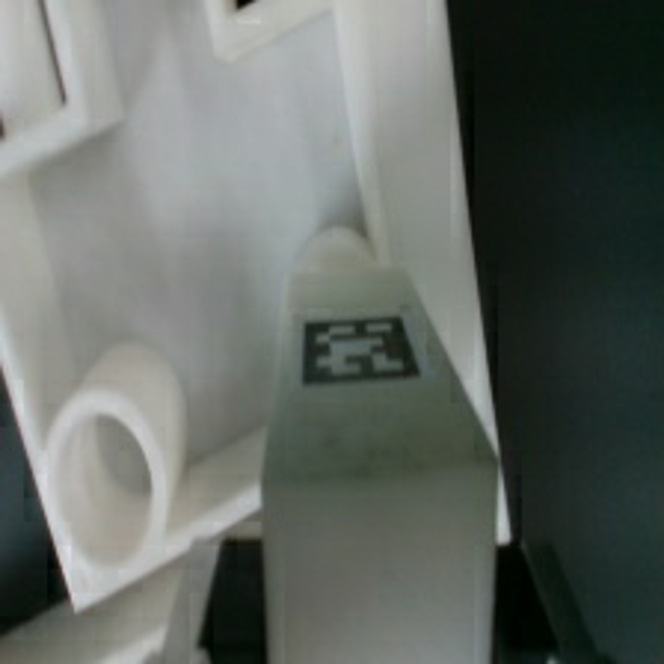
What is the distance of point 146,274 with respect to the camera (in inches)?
5.49

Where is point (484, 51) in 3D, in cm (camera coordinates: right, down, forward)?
(4.4, -4.6, 14.1)

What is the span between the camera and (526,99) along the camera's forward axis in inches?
5.67

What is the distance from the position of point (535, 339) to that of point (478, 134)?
44 millimetres

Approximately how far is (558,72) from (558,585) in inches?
3.92

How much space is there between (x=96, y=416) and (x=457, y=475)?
0.391ft

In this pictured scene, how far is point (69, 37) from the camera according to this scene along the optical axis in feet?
0.352

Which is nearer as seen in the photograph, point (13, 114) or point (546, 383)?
point (13, 114)

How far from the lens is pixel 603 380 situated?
0.161 metres

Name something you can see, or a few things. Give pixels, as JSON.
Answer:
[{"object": "tagged bar", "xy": [372, 475]}]

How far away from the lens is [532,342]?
157 millimetres

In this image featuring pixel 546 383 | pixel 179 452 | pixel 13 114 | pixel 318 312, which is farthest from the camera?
pixel 546 383

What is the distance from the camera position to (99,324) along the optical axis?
14.0 cm

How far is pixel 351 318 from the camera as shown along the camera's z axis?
8.7 centimetres

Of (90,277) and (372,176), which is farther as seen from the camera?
(90,277)

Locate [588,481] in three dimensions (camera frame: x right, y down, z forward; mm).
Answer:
(89, 31, 167)

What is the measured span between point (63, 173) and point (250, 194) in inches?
2.06

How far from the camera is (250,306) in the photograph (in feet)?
0.470
